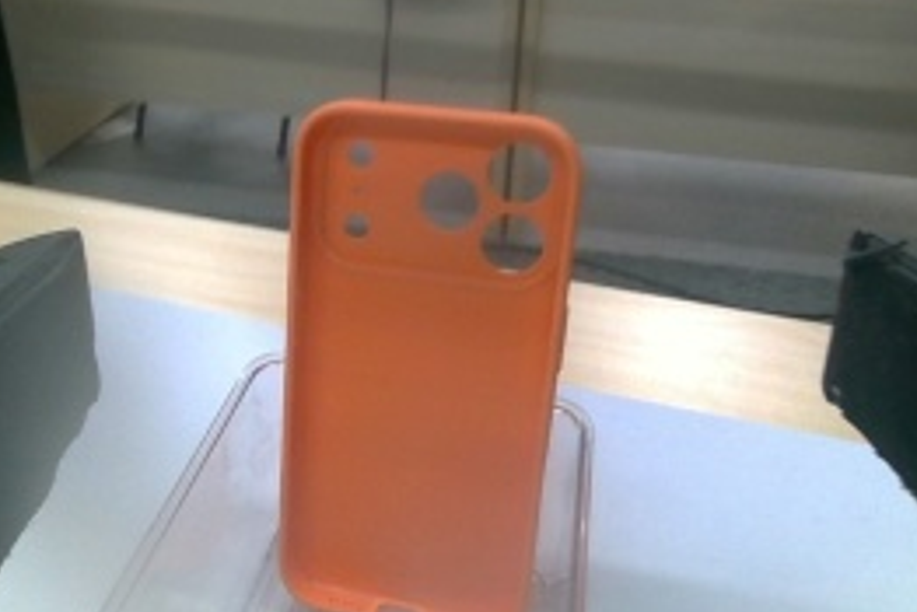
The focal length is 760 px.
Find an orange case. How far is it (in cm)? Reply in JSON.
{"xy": [425, 316], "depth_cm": 21.2}
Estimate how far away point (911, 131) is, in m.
1.311
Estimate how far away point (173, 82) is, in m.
1.612
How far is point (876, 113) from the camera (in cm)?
131.0
